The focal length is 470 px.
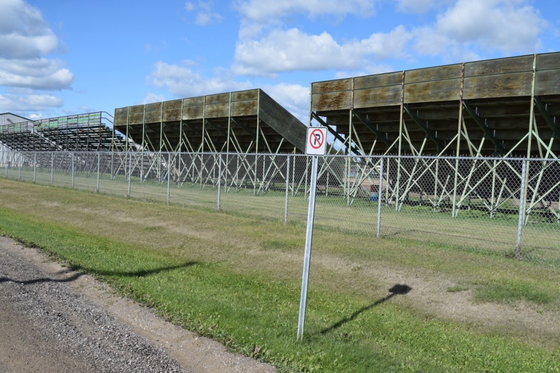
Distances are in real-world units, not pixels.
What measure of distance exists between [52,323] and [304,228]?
721 centimetres

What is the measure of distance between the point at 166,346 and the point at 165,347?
27 mm

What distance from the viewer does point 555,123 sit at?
1579 cm

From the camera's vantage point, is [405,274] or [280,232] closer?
[405,274]

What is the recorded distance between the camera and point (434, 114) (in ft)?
58.6

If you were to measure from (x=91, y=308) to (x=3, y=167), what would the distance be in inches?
1638

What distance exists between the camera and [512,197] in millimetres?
17641

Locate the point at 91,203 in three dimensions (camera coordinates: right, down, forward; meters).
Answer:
(-6.40, 0.57, 15.84)

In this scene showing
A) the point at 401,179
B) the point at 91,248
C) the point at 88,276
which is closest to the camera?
the point at 88,276

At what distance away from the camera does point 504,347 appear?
15.2 feet

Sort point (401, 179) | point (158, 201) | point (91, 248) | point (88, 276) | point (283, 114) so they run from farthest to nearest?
1. point (283, 114)
2. point (401, 179)
3. point (158, 201)
4. point (91, 248)
5. point (88, 276)

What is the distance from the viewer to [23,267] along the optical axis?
6957 millimetres

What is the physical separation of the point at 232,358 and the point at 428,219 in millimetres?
11492

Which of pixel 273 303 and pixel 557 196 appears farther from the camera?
pixel 557 196

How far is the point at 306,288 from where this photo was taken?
4551mm

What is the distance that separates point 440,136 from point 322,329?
1591cm

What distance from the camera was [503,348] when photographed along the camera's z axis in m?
4.61

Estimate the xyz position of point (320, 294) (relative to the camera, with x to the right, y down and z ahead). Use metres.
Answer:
(0.55, 1.46, 6.27)

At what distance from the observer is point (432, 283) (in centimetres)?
680

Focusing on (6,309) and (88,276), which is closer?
(6,309)

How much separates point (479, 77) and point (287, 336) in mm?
13689

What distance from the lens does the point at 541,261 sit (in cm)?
823

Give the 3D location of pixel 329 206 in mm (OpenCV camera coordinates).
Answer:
(1789, 730, 16906)
